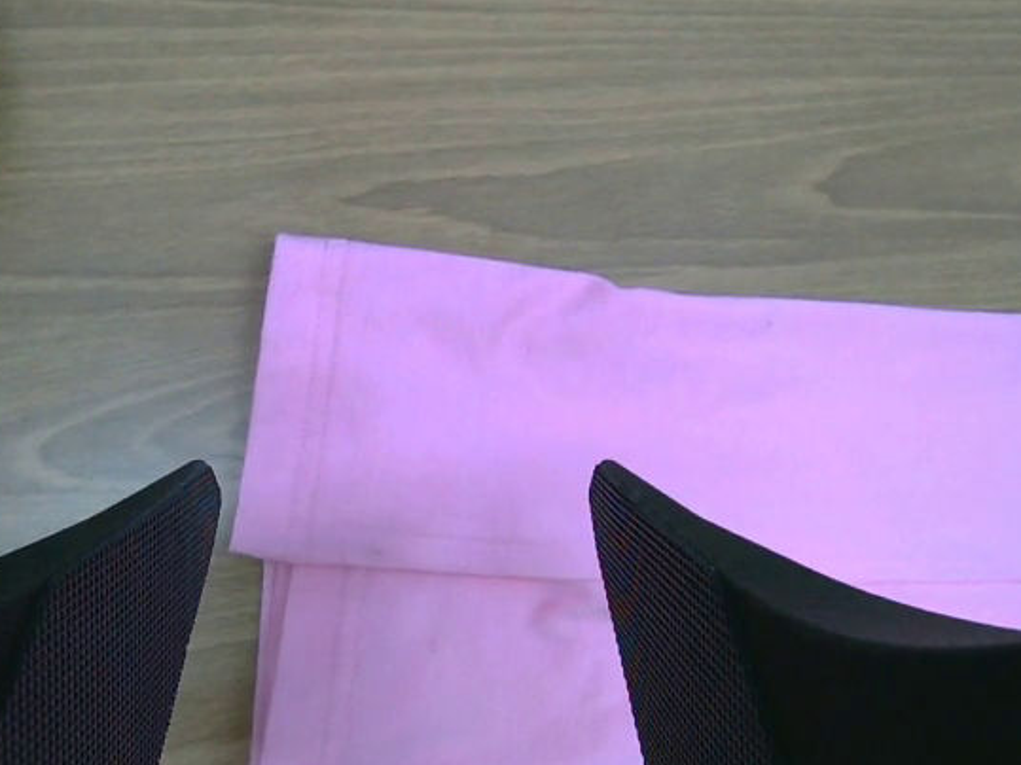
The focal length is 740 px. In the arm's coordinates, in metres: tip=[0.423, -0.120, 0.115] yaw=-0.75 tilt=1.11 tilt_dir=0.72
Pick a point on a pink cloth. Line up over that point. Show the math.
Pink cloth: at (440, 396)
Where the gripper would land: (357, 507)
Offset right in the image ≈ 0.027 m
Offset up in the image ≈ 0.037 m
Image right, in the arm's axes = (cos(yaw), sin(yaw)) = (cos(-0.75), sin(-0.75)) = (0.732, -0.682)
Image up, in the arm's axes = (-sin(yaw), cos(yaw)) = (0.682, 0.732)
Move = offset right × image right + offset up × image up = 0.027 × (0.732, -0.682) + 0.037 × (0.682, 0.732) = (0.045, 0.009) m
Target = tip + move = (0.423, -0.120) + (0.045, 0.009) = (0.468, -0.111) m
Length of the move = √(0.045² + 0.009²) = 0.046 m
Lined up before the move (within 0.02 m)? 0.046 ≥ 0.02, so no
